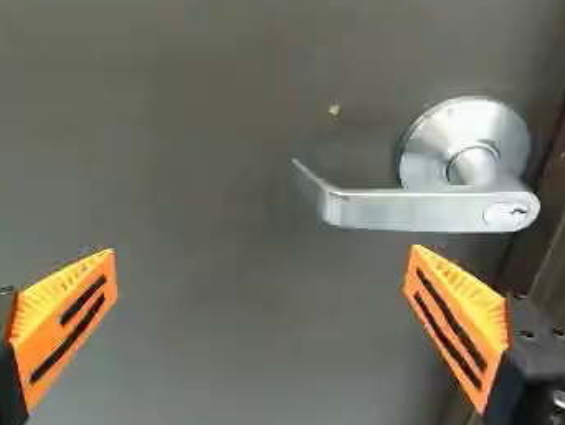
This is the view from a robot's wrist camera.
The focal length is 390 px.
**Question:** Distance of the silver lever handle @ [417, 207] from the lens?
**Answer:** 22.5 centimeters

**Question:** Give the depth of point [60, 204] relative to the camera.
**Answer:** 28.5 centimeters

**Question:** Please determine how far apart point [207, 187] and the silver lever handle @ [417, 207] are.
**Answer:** 14.4 centimeters

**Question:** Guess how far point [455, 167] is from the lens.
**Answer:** 26.4 centimeters

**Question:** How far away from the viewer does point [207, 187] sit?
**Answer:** 28.6 centimeters

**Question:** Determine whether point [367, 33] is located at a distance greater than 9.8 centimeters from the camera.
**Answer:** Yes

